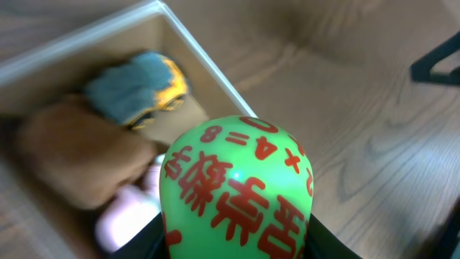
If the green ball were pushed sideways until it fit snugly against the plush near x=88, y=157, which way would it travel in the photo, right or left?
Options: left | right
left
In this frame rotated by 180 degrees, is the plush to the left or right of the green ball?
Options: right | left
right
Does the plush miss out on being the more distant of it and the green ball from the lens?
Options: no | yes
no
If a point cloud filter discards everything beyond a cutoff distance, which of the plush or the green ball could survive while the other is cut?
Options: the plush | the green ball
the green ball
